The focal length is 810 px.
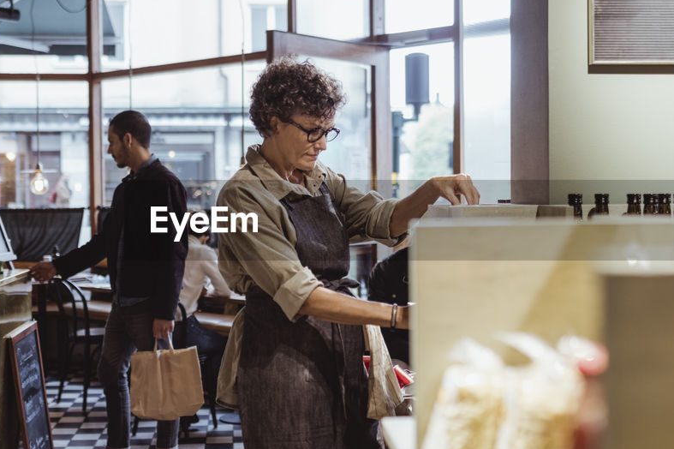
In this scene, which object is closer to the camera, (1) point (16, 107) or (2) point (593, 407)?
(2) point (593, 407)

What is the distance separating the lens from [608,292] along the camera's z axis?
739 mm

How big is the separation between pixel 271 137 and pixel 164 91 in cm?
621

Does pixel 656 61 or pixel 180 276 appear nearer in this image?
pixel 656 61

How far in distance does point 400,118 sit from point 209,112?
219 centimetres

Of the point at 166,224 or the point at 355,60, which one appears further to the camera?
the point at 355,60

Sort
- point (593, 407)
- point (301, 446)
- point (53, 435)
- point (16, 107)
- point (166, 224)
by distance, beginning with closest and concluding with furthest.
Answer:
point (593, 407) → point (301, 446) → point (166, 224) → point (53, 435) → point (16, 107)

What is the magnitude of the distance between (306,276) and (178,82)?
21.3 feet

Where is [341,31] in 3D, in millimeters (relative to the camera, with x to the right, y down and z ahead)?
(33, -1648, 6880)

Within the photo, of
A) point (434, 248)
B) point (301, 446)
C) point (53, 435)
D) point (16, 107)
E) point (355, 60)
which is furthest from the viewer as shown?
point (16, 107)

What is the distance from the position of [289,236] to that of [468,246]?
939mm

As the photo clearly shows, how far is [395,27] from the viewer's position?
6653mm

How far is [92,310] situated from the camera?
231 inches

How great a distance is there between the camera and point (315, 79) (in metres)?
2.13

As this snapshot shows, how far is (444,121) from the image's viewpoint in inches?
259

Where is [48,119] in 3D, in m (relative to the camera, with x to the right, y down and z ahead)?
(-3.00, -1.09, 8.20)

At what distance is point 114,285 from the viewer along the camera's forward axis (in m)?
3.90

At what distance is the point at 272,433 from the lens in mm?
2011

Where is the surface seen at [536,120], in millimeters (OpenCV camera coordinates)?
(570, -299, 2350)

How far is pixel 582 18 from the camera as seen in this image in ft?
7.32

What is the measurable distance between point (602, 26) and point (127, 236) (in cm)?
245

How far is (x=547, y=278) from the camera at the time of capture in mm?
1166

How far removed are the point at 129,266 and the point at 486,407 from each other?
9.99 feet
